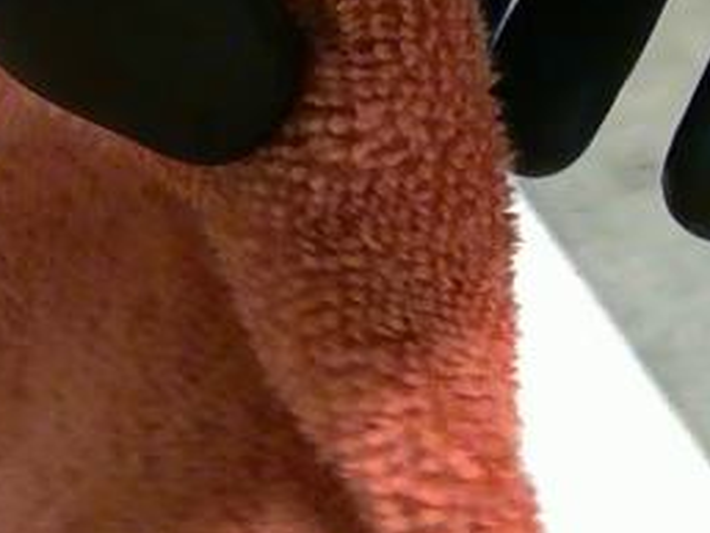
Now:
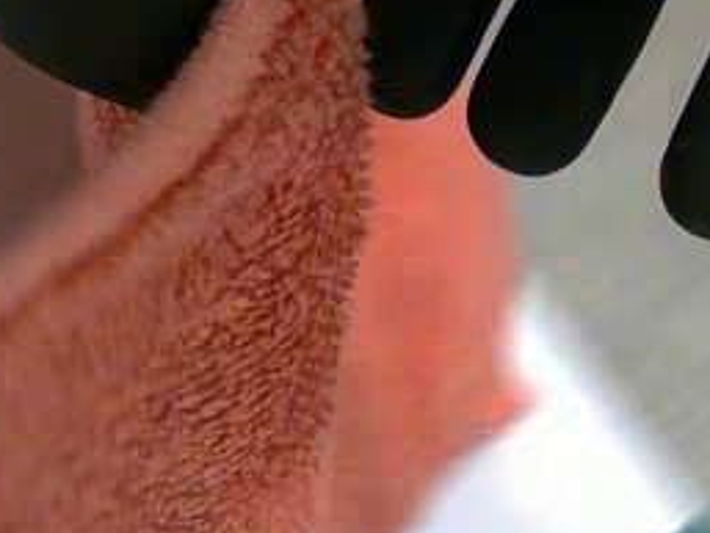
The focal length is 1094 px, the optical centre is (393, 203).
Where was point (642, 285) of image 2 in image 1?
out of view
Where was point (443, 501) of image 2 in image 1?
out of view
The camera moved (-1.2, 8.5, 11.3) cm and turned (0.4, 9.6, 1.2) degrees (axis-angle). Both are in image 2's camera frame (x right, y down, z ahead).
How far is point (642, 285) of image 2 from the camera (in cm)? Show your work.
Match in image 1: out of view, so can't triangulate
Estimated depth: about 57.2 cm
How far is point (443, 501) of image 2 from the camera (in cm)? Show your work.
Match in image 1: out of view, so can't triangulate
Estimated depth: about 35.7 cm
